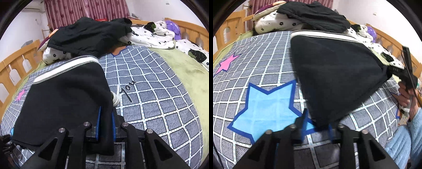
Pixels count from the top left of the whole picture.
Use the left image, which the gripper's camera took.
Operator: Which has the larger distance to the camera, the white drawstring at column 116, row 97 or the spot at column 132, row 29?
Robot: I think the spot at column 132, row 29.
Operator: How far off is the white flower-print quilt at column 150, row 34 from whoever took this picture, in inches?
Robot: 23.3 in, roughly.
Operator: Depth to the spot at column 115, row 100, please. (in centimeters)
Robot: Close to 17.5 cm.
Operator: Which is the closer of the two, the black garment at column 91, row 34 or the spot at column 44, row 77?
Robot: It looks like the spot at column 44, row 77 is nearer.
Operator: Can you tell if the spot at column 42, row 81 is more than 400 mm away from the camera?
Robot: No.
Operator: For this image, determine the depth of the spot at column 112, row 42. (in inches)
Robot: The depth is 15.8 in.
